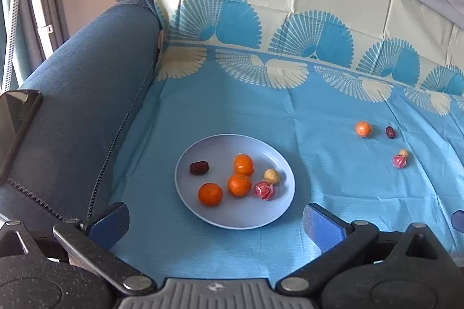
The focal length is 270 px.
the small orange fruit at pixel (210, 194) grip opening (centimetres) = 3.8
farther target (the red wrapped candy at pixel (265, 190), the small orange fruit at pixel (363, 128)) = small orange fruit
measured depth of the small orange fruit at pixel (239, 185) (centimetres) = 41.9
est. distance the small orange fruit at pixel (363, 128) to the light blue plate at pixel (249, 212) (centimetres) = 34.6
